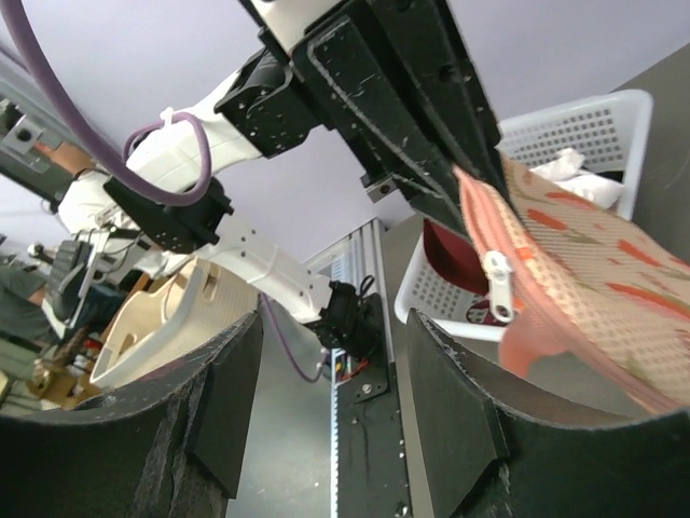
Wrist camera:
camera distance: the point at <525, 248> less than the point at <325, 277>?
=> Yes
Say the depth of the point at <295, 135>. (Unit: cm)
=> 30.8 centimeters
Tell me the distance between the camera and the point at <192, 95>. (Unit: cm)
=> 73.1 centimeters
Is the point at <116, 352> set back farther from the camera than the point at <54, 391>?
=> No
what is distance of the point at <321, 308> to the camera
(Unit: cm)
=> 60.4 centimeters
